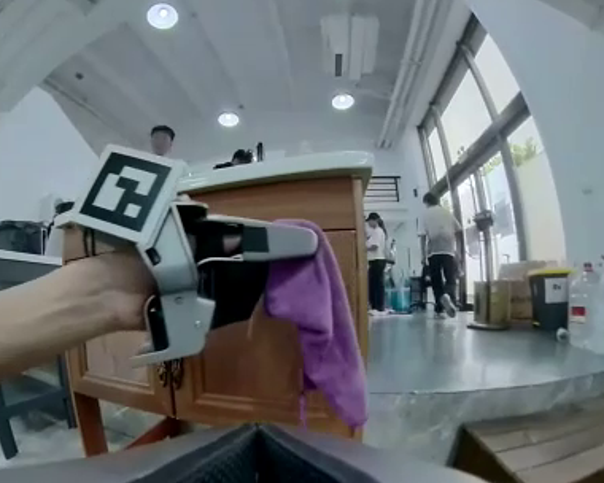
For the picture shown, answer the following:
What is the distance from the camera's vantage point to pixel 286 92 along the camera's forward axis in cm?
626.8

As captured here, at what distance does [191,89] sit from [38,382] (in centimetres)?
713.5

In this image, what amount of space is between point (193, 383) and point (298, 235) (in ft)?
0.916

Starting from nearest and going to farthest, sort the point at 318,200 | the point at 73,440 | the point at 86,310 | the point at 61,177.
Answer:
the point at 86,310 → the point at 318,200 → the point at 73,440 → the point at 61,177

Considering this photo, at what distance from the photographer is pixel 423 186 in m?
5.717

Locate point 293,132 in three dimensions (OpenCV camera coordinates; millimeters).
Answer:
(-188, -3189, 7087)

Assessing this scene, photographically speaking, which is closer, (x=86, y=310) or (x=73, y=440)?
(x=86, y=310)

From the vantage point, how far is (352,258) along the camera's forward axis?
31.4 centimetres

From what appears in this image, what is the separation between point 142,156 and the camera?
15.1 centimetres

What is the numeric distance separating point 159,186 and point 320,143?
24.495 ft

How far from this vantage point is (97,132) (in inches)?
210.99

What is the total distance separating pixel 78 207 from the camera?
4.95 inches

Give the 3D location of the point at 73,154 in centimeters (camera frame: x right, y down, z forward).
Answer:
(-378.8, -179.7, 311.7)

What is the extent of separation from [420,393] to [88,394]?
880mm

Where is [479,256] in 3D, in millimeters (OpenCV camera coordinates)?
(2962, 107, 3720)

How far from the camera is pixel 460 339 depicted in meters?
1.550

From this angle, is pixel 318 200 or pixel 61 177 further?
pixel 61 177

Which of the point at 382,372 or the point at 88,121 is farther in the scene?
the point at 88,121

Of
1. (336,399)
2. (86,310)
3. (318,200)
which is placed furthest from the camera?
(318,200)

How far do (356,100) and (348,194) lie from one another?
7.105 metres

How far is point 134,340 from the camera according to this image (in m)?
0.319

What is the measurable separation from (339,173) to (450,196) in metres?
5.191

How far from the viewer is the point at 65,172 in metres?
2.915
